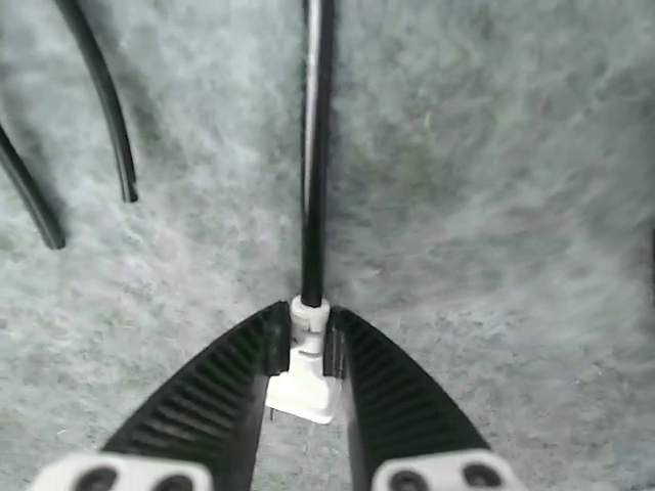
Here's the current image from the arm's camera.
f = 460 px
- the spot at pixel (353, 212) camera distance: 0.110 meters
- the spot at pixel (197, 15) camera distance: 0.088 meters
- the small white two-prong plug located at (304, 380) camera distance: 0.130 meters
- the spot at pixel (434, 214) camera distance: 0.109 meters
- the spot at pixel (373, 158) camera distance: 0.102 meters
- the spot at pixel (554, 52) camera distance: 0.088 meters
